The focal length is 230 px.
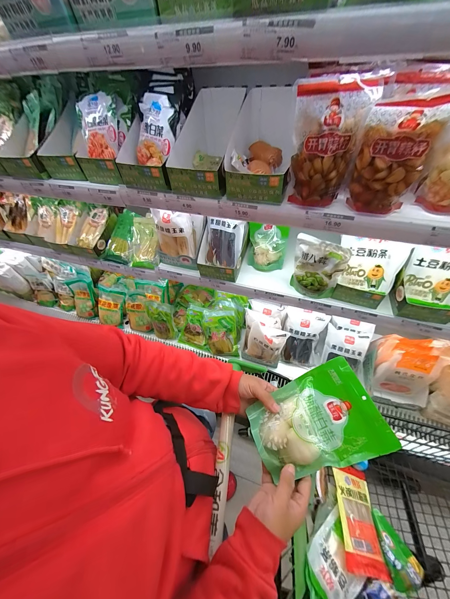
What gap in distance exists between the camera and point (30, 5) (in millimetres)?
375

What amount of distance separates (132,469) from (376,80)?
647mm

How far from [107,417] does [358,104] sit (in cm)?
59.1

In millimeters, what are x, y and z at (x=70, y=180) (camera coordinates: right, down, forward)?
(-462, -355, 679)

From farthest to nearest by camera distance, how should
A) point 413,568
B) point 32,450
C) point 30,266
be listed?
point 30,266 → point 413,568 → point 32,450

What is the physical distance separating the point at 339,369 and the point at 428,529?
72.9cm

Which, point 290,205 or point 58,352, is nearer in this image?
point 58,352

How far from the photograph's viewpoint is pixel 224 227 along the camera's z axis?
758 millimetres

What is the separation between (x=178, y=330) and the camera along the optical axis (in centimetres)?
108.8

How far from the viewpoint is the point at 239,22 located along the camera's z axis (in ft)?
1.04

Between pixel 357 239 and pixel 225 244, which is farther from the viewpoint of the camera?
pixel 225 244

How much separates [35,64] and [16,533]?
0.69 m

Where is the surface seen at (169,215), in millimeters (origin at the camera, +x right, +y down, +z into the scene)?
(-169, -259, 696)

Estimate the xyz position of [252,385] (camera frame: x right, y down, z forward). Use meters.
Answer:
(0.049, 0.158, 0.416)

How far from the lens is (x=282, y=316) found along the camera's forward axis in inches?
35.70

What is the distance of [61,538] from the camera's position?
16.6 centimetres

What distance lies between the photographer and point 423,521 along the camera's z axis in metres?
0.68

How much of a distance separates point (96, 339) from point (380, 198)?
570 mm

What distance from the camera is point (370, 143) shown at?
1.326 ft

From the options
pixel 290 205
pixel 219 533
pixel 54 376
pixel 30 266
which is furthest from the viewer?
pixel 30 266

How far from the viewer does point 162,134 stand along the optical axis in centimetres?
54.6

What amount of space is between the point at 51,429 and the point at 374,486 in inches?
40.31

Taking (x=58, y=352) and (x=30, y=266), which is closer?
(x=58, y=352)
